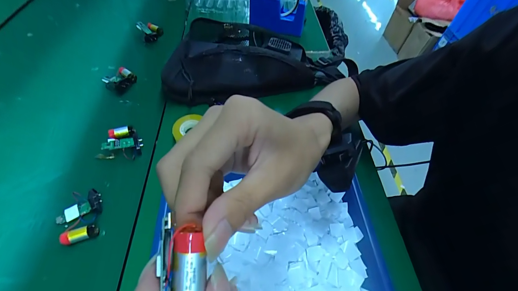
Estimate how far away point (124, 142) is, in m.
0.365
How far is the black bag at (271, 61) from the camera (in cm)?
47.7
